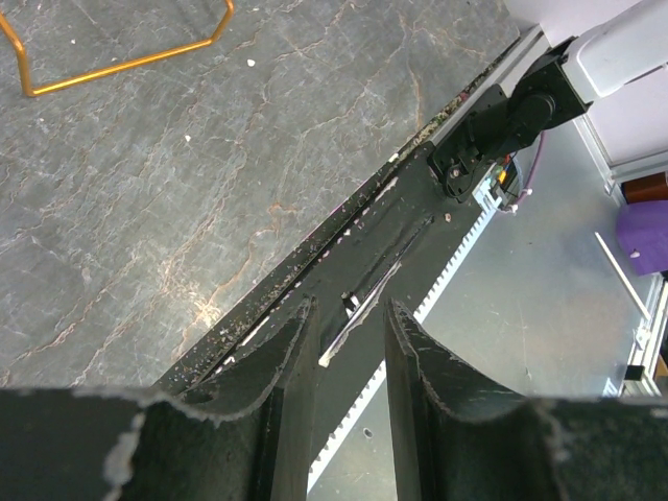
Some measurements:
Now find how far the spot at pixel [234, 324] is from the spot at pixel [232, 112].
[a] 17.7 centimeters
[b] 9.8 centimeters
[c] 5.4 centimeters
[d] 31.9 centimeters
a
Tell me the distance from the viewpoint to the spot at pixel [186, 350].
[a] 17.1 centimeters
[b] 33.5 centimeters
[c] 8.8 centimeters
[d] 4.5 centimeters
b
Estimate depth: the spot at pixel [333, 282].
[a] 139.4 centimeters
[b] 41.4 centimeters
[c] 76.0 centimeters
b
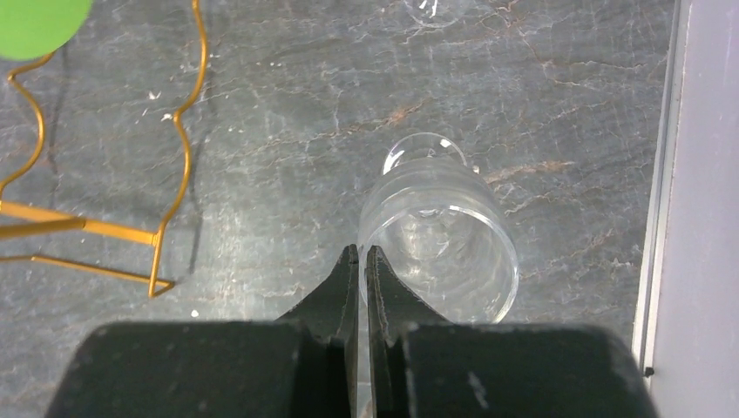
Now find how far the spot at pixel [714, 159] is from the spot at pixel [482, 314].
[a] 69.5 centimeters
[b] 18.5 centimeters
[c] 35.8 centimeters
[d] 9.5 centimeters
c
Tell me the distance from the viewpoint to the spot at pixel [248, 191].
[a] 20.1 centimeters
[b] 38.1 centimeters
b
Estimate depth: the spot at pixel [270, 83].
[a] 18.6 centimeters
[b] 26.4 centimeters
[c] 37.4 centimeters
c
